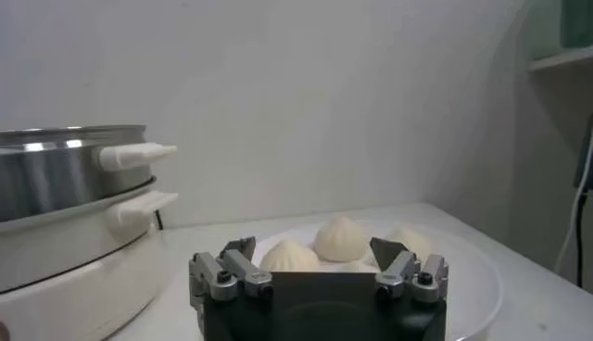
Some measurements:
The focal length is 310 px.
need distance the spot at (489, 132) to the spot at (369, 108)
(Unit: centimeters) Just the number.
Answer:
29
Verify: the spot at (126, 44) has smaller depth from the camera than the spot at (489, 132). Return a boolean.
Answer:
True
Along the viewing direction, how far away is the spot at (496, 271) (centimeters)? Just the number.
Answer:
32
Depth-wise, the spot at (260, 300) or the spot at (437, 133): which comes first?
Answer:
spot at (260, 300)
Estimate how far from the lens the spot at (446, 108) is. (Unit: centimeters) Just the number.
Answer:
69
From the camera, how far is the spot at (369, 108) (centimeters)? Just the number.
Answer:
67
